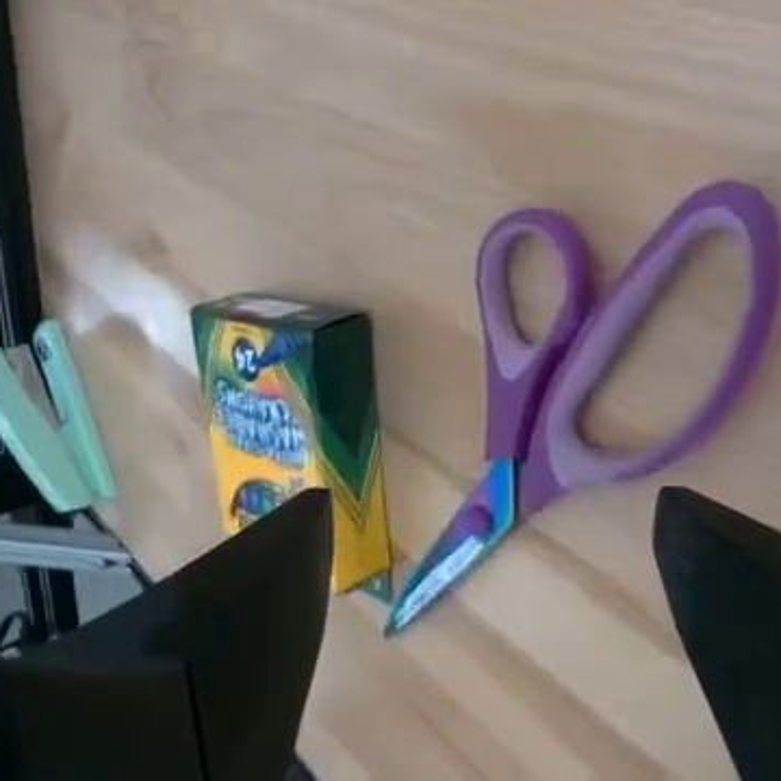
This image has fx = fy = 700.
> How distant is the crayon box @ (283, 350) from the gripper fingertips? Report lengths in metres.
Close to 0.136m.
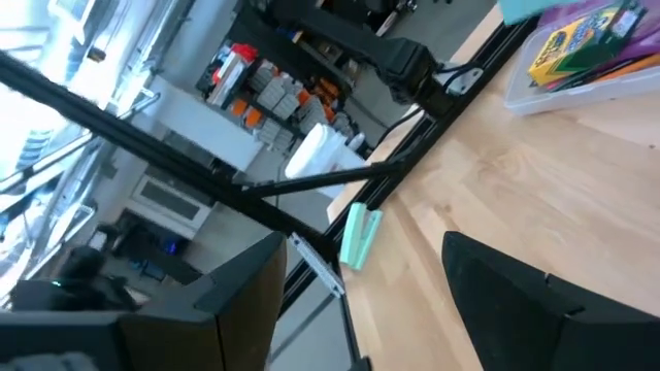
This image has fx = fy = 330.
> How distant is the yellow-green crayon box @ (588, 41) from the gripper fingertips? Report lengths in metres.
Close to 0.429m.
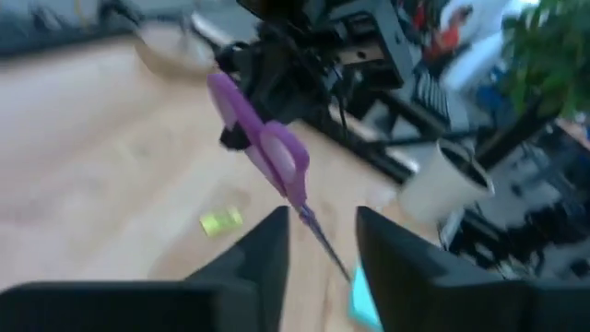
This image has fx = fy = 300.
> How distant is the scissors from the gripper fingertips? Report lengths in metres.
Close to 0.067m.
